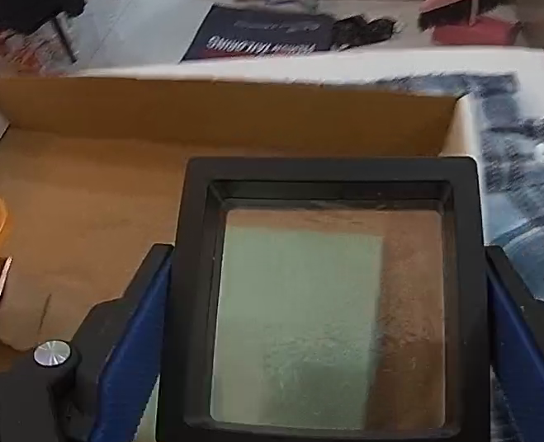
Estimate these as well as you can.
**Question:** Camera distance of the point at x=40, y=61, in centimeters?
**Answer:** Roughly 153.3 cm from the viewpoint.

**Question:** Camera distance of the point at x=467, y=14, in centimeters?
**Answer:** Roughly 130.0 cm from the viewpoint.

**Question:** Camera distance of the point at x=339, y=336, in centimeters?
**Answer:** Roughly 11.1 cm from the viewpoint.

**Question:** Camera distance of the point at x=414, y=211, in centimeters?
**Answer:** Roughly 11.7 cm from the viewpoint.

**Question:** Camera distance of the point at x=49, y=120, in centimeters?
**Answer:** Roughly 23.9 cm from the viewpoint.

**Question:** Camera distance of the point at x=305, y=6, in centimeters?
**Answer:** Roughly 153.9 cm from the viewpoint.

